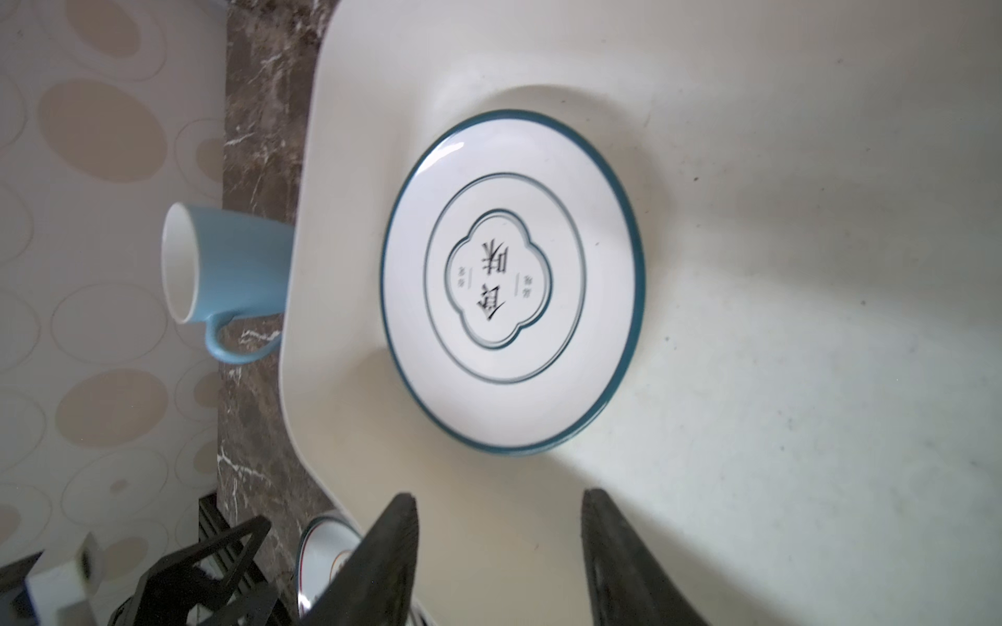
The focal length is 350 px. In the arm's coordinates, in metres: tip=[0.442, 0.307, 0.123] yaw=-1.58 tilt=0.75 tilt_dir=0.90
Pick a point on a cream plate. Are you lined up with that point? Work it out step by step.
Cream plate: at (513, 257)
Going straight down, the gripper lands at: (618, 410)
Gap right in the picture ≈ -0.058 m
Gap up in the picture ≈ 0.075 m
Picture right, in the arm's axes = (cos(yaw), sin(yaw)) = (cos(-1.58), sin(-1.58)) = (-0.009, -1.000)
Picture up, in the arm's axes = (-sin(yaw), cos(yaw)) = (1.000, -0.009)
Move = gap right × picture right + gap up × picture up = -0.058 × (-0.009, -1.000) + 0.075 × (1.000, -0.009) = (0.076, 0.057) m
Goal = tip + move = (0.442, 0.307) + (0.076, 0.057) = (0.518, 0.364) m
Length of the move = √(0.076² + 0.057²) = 0.095 m
Lined up (within 0.02 m)? 0.095 ≥ 0.02, so no
